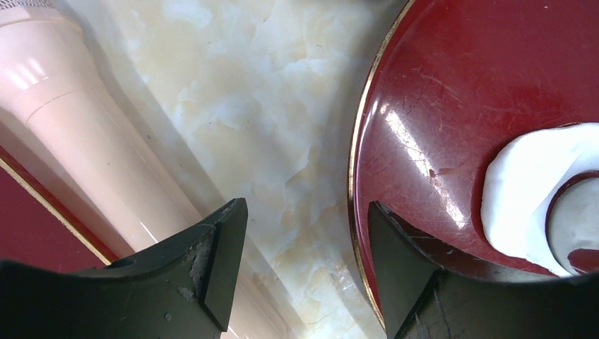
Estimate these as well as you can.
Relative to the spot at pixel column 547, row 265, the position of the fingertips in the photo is higher.
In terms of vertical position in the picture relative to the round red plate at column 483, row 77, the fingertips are further down.
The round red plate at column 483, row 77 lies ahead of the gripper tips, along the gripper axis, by 7.6 centimetres.
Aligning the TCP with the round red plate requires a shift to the right.
